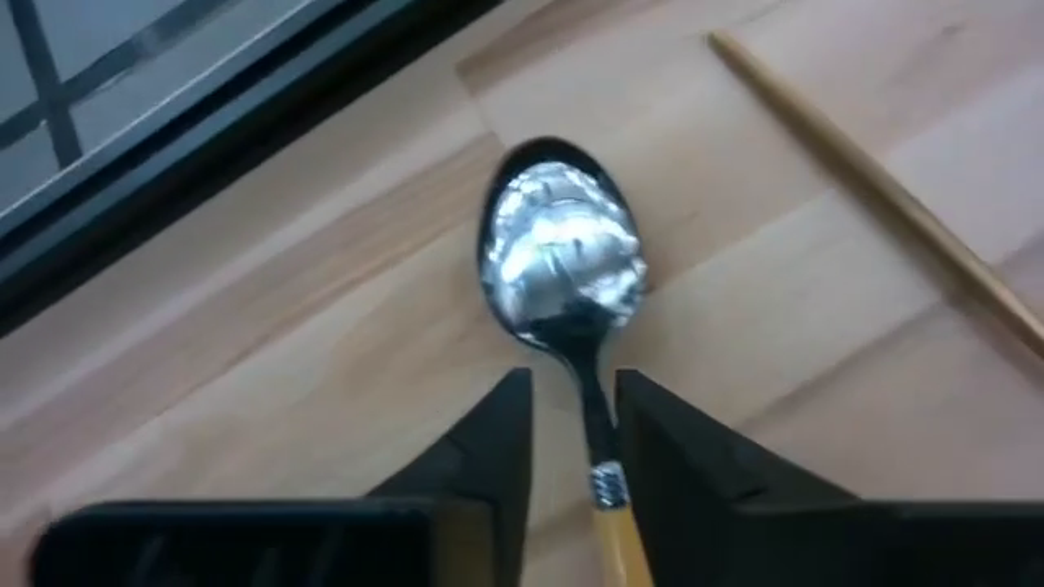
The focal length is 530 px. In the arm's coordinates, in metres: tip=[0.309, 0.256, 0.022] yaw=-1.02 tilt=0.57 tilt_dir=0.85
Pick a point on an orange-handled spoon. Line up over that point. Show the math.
Orange-handled spoon: pixel (565, 266)
Going straight down, the gripper lands at: (578, 391)
Gap right in the image ~ -0.001 m
Gap up in the image ~ 0.027 m
Image right, in the arm's axes = (cos(yaw), sin(yaw)) = (cos(-1.02), sin(-1.02)) = (0.523, -0.852)
Image up, in the arm's axes = (-sin(yaw), cos(yaw)) = (0.852, 0.523)
Move = gap right * image right + gap up * image up = -0.001 * (0.523, -0.852) + 0.027 * (0.852, 0.523) = (0.022, 0.015) m
Target = tip + move = (0.309, 0.256) + (0.022, 0.015) = (0.331, 0.271) m
Length of the move = sqrt(0.022**2 + 0.015**2) = 0.027 m
Lined up before the move (within 0.02 m)? 0.027 >= 0.02, so no
